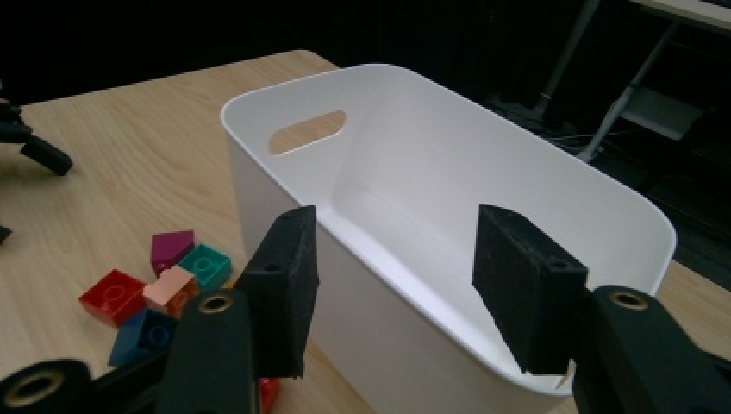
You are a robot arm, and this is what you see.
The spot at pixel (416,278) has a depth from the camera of 34.6 centimeters.
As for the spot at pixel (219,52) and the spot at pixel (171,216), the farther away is the spot at pixel (219,52).
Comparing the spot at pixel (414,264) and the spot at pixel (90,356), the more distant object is the spot at pixel (414,264).
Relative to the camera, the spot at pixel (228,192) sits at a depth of 40.0 centimeters.
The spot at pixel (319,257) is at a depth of 20.2 centimeters.
